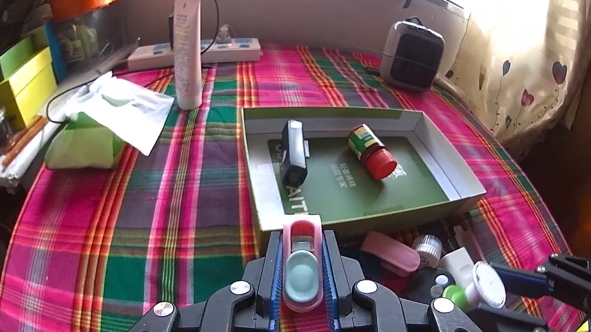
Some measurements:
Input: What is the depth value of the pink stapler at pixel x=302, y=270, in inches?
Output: about 4.1in
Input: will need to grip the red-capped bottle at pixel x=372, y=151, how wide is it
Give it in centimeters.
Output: about 3.1cm
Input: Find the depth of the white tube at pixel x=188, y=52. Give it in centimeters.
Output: about 24.0cm
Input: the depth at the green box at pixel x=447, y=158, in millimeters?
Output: about 274mm
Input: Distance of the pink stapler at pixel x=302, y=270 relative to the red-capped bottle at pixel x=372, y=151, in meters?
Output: about 0.172m
